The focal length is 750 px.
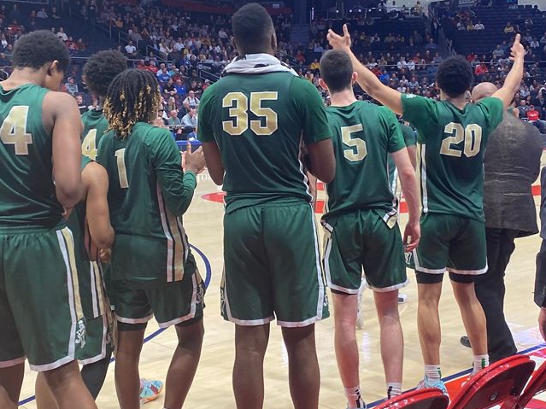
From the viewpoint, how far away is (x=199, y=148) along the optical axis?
10.7 ft

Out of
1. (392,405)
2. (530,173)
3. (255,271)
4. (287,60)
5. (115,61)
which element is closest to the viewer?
(392,405)

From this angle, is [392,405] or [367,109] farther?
[367,109]

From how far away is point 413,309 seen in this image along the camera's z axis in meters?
5.98

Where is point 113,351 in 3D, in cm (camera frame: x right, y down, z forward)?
(-73, 67, 341)

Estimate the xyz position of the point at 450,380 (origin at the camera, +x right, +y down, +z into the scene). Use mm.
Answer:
(1035, 1026, 4438)

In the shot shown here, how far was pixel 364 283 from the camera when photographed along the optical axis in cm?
596

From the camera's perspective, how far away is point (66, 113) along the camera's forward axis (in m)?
2.65

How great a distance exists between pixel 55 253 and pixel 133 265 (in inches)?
26.7

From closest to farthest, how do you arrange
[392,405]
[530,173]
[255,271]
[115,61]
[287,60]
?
[392,405], [255,271], [115,61], [530,173], [287,60]

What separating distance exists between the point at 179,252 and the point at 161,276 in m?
0.13

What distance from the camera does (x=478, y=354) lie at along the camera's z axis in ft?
14.0

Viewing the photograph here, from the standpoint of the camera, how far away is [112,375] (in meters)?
4.52

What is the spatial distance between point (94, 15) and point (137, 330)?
25.6 metres

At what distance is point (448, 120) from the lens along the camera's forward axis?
4.04 metres

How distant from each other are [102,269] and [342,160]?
50.1 inches

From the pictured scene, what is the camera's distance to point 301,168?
311 cm

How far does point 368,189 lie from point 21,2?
987 inches

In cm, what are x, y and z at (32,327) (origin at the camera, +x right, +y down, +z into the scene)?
(-85, 43, 262)

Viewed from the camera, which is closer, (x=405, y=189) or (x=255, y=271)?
(x=255, y=271)

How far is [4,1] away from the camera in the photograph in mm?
25415

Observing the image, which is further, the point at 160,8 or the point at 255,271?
the point at 160,8

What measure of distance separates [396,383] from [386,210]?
89 cm
